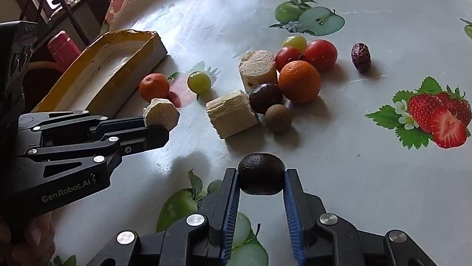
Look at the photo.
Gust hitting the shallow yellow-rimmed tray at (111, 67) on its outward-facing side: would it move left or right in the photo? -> right
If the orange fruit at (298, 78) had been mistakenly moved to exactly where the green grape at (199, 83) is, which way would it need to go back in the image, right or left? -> right
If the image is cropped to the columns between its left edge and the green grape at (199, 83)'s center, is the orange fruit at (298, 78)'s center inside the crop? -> no
